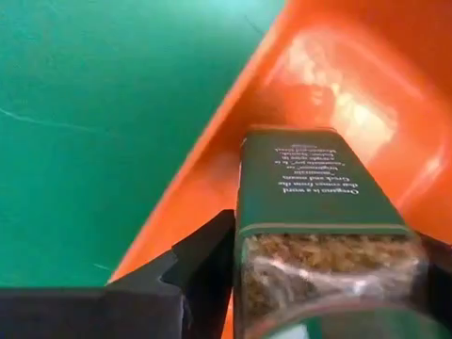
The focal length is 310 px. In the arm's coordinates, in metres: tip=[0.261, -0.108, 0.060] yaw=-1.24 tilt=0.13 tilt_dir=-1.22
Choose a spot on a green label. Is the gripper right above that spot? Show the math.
Green label: at (318, 201)
Spot straight below the gripper: (276, 163)
Error right in the picture ≈ -0.002 m
Error up in the picture ≈ 0.021 m (as if seen from straight overhead; perspective puts the point's pixel below the landing spot)
Picture right, in the arm's axes = (cos(yaw), sin(yaw)) = (cos(-1.24), sin(-1.24)) = (0.325, -0.946)
Picture up, in the arm's axes = (-sin(yaw), cos(yaw)) = (0.946, 0.325)
Move = error right × picture right + error up × picture up = -0.002 × (0.325, -0.946) + 0.021 × (0.946, 0.325) = (0.019, 0.009) m
Target = tip + move = (0.261, -0.108) + (0.019, 0.009) = (0.280, -0.099) m
Length of the move = √(0.019² + 0.009²) = 0.021 m
Lined up (within 0.02 m)? 0.021 ≥ 0.02, so no
